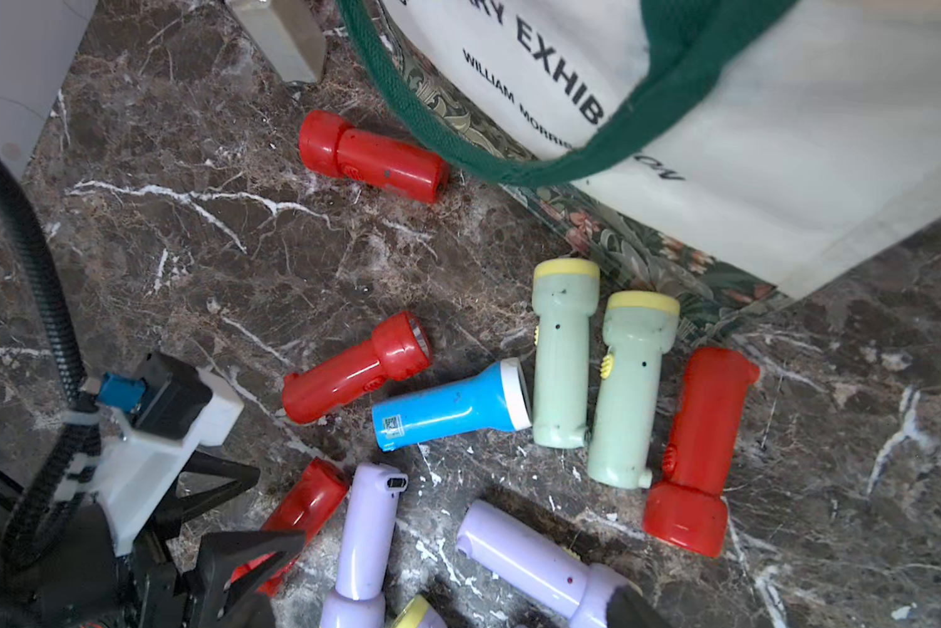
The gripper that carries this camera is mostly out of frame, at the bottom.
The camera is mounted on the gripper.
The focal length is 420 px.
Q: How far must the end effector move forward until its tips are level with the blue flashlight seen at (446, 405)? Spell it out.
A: twenty centimetres
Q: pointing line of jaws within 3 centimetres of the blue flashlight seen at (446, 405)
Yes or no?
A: no
